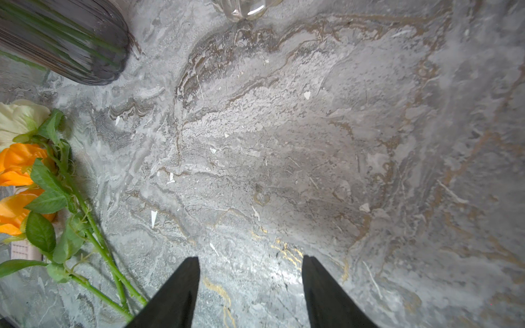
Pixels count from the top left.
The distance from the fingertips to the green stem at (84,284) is 26.6cm.
